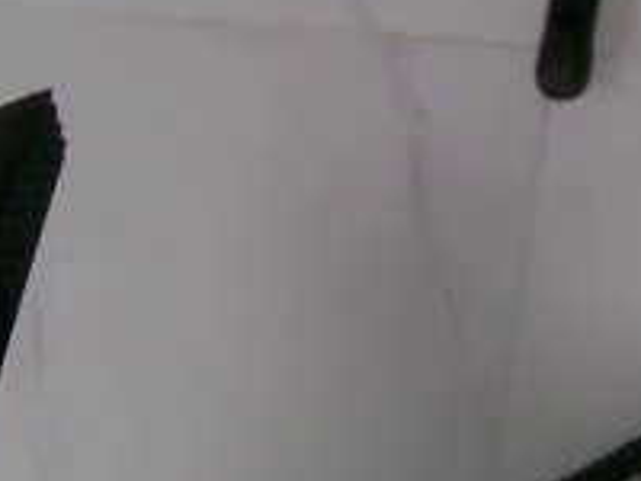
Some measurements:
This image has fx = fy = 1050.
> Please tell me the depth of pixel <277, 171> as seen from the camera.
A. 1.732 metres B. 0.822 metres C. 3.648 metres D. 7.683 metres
B
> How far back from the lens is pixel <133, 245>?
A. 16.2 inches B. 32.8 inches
B
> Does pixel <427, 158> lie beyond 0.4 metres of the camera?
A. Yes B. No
A
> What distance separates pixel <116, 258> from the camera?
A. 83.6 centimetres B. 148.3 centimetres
A
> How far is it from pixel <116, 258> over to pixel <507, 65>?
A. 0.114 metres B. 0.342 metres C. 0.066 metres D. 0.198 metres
B
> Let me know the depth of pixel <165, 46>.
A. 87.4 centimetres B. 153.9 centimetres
A
